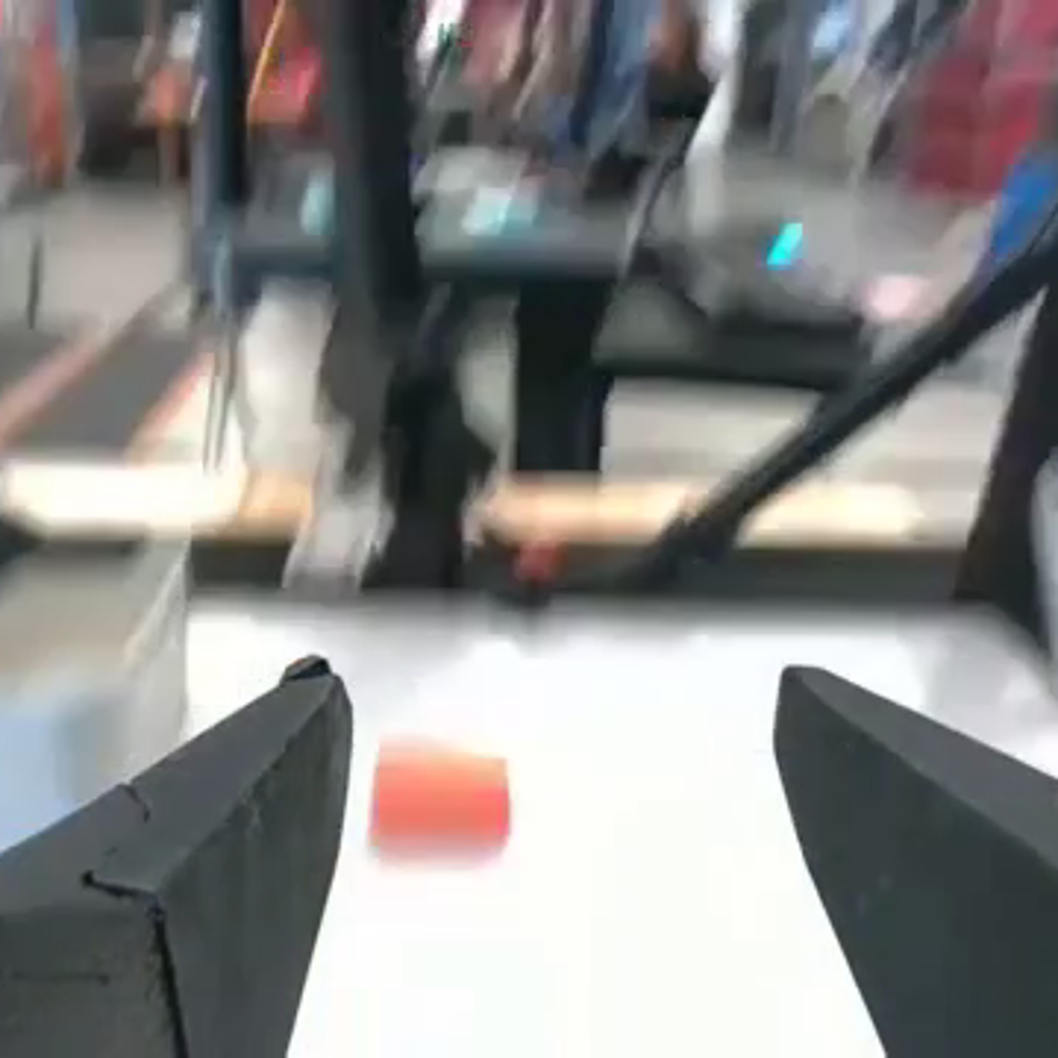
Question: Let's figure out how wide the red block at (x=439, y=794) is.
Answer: 0.059 metres.

